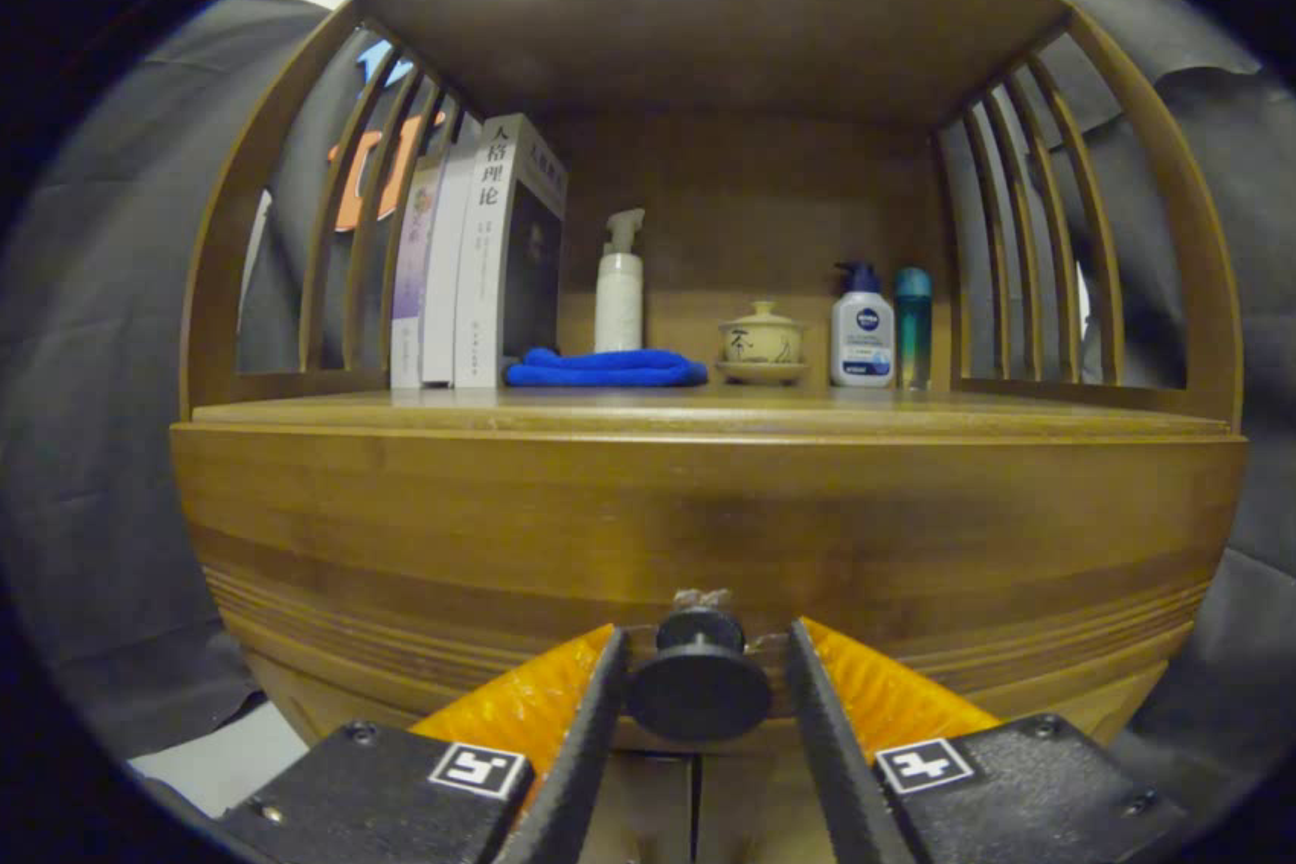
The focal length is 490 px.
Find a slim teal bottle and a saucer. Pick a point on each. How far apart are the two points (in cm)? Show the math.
Slim teal bottle: pixel (914, 325), depth ≈ 45.9 cm
Saucer: pixel (764, 374), depth ≈ 41.6 cm
Difference across the image ≈ 17.6 cm
Depth difference = 45.9 − 41.6 = 4.3 cm
Total distance = √(difference across the image² + depth difference²) = √(17.6² + 4.3²) = 18.1 cm
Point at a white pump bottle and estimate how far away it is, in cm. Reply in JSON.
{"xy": [619, 288], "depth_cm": 42.9}
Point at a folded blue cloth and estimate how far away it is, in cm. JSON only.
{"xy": [606, 368], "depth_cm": 35.0}
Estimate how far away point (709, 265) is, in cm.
47.1
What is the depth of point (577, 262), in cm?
47.0
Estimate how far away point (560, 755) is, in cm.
7.3
